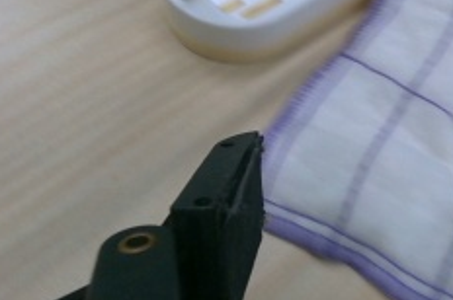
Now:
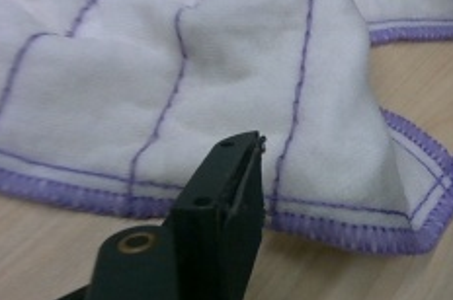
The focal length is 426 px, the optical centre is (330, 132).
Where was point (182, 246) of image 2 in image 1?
on the gripper
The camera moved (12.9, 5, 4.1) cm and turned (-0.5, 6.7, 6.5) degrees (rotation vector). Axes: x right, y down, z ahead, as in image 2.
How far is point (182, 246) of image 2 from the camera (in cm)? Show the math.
In image 1: it moves with the camera, so can't triangulate
Depth by eye ≈ 7.0 cm
